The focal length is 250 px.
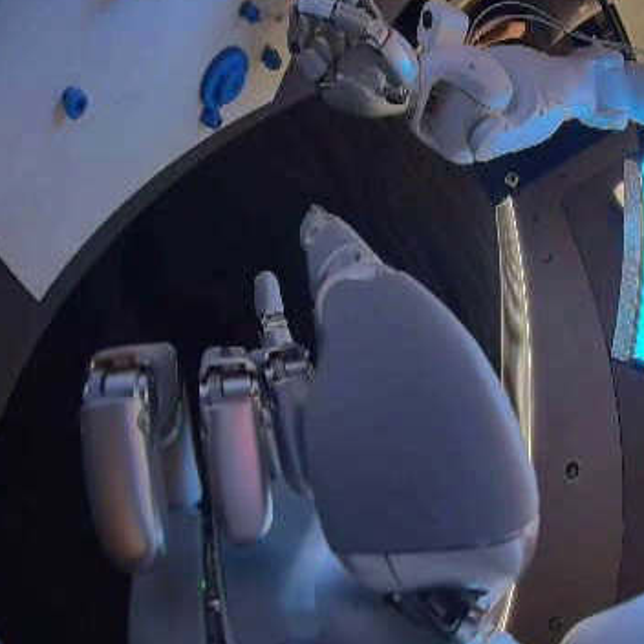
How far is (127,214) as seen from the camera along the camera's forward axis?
0.236 metres

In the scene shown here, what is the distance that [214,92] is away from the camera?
0.662 feet

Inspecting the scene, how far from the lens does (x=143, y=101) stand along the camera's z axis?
0.143 metres

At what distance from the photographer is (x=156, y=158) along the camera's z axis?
0.690ft

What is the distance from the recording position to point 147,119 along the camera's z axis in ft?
0.530
